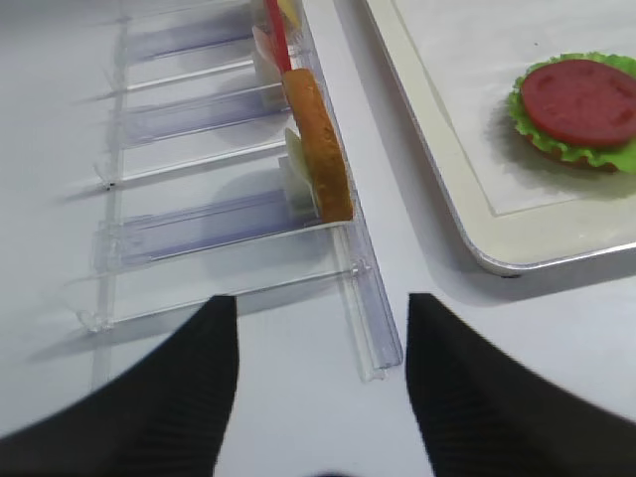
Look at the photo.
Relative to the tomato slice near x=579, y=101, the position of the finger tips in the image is lower.
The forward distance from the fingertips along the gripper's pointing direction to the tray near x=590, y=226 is 0.182 m.
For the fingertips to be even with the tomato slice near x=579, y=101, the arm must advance 0.233 m.
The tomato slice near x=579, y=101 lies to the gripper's right.
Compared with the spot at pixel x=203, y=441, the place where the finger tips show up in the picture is higher.
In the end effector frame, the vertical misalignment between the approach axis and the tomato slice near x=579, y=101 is 0.021 m up.
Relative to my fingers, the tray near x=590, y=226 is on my right.
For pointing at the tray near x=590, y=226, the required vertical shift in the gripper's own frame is down.
